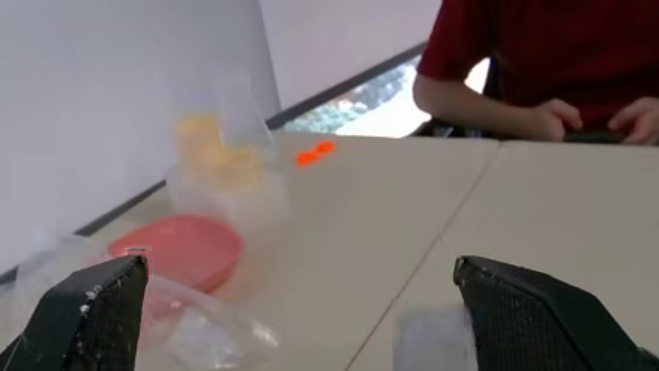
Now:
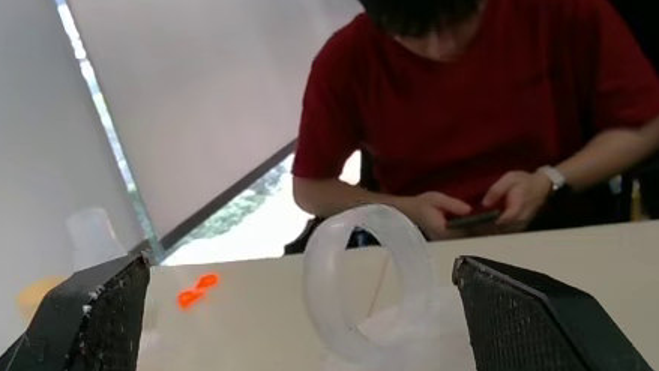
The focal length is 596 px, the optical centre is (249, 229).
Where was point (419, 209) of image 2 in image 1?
[539, 118]
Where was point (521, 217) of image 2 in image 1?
[647, 143]
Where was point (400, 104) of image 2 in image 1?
[543, 12]
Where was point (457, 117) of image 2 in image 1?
[600, 33]
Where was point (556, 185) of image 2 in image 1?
out of view
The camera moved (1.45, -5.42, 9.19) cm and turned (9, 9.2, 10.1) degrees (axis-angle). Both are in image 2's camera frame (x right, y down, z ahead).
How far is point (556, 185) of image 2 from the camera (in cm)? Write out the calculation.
Same point in image 1: out of view, so can't triangulate
Depth ≈ 89.4 cm
